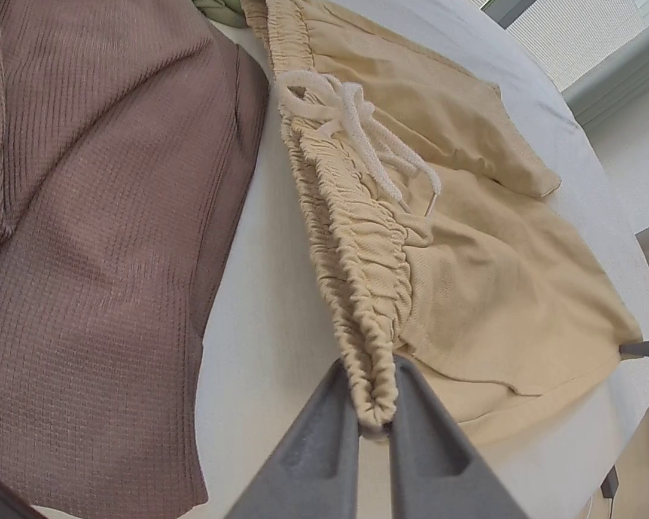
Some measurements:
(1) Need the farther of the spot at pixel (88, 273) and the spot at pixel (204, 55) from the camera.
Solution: the spot at pixel (204, 55)
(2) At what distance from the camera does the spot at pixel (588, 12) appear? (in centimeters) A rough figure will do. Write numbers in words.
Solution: eighty-four centimetres
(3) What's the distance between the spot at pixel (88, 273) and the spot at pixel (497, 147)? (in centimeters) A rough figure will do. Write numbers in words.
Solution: thirty-three centimetres
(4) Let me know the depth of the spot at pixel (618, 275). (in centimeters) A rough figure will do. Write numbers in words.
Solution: forty-seven centimetres
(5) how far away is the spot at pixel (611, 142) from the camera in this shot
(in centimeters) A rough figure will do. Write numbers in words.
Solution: one hundred thirty-two centimetres
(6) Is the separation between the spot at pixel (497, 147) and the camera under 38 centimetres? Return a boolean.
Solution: true
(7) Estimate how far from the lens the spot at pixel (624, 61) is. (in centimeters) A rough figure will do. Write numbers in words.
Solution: ninety-four centimetres
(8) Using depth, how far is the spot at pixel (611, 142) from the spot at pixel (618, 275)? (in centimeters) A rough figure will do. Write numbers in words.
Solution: one hundred sixty-one centimetres
